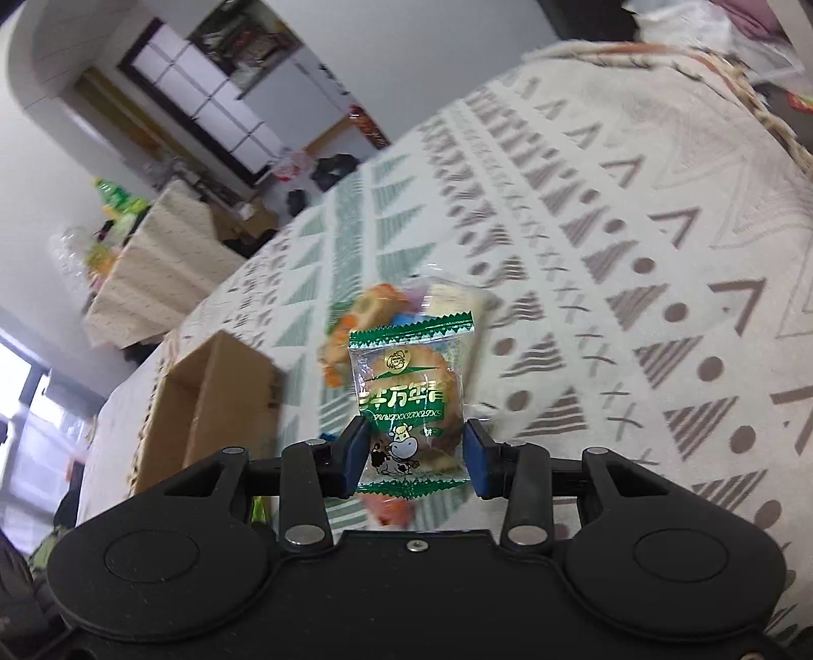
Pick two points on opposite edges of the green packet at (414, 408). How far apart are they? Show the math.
Physical size ≈ 6.5 cm
Opposite edges: (410, 324), (420, 495)
Apparent size = √((420 - 410)² + (495 - 324)²) = 171 px
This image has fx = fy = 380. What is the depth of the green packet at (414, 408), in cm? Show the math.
Depth = focal length · physical size / apparent size = 380 · 6.5 / 171 = 14.4 cm
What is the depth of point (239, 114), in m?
2.54
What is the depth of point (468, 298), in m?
0.28
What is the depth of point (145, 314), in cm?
85.5
